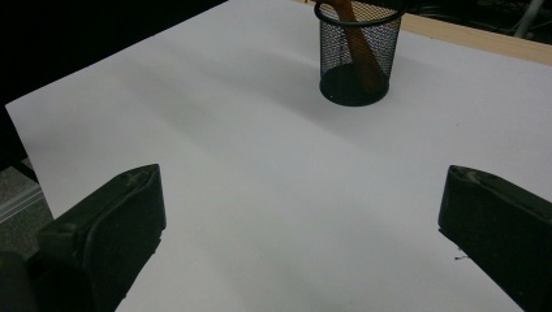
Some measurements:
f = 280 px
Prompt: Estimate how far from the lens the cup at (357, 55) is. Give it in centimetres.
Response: It's about 27.9 cm away.

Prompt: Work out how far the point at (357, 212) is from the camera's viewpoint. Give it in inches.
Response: The depth is 9.4 in.

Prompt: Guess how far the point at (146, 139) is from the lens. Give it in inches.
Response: About 13.3 in from the camera.

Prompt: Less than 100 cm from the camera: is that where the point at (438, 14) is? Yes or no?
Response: no

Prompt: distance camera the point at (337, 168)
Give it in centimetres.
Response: 27.1 cm or so.

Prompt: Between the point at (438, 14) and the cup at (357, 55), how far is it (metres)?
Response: Close to 1.683 m.

